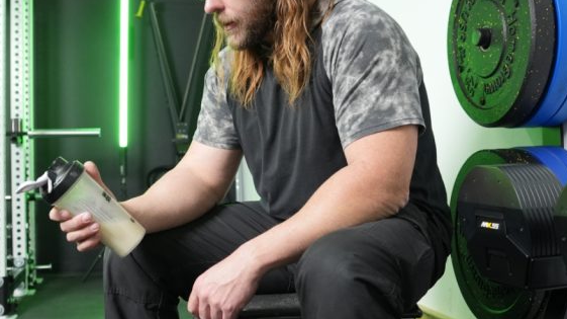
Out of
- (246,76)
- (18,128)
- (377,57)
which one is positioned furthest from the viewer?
(18,128)

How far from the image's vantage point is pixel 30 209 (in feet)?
11.9

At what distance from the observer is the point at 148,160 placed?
4.08m

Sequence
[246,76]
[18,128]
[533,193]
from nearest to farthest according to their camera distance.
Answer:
1. [533,193]
2. [246,76]
3. [18,128]

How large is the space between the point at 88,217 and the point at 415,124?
0.56 m

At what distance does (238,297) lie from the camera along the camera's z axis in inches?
38.4

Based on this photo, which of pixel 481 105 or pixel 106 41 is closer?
pixel 481 105

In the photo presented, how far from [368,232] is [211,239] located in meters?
0.41

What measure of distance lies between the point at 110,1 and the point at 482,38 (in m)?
3.27

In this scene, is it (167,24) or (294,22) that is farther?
(167,24)

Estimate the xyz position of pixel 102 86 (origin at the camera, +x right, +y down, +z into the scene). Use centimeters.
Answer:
(-111, -45, 401)

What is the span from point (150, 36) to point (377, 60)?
10.4 feet

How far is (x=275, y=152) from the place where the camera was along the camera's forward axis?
1.31 metres

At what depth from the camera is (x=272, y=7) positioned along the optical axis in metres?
1.33

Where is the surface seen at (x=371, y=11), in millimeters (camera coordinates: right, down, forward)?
(164, -274, 1194)

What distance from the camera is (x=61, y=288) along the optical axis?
11.7 feet

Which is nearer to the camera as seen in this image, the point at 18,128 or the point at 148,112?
the point at 18,128

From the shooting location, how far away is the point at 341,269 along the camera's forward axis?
89 centimetres

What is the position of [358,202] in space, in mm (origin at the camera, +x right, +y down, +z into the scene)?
(120, 67, 1042)

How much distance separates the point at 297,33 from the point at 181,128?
266cm

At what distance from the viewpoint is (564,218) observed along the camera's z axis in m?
0.75

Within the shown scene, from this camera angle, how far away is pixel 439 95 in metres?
1.78

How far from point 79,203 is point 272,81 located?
46 cm
